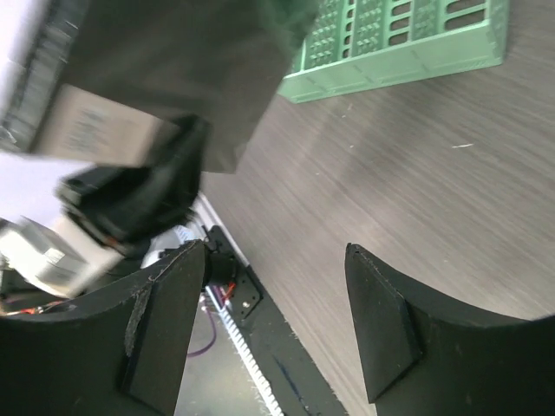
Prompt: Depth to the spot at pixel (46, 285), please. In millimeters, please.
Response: Around 228 mm.

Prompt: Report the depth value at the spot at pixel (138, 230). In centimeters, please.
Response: 27.1 cm, roughly.

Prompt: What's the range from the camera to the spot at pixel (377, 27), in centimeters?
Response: 51.9 cm or so.

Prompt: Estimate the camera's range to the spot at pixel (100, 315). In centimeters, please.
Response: About 6.5 cm.

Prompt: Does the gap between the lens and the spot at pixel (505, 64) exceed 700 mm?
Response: Nope

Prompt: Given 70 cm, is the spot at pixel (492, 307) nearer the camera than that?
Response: Yep

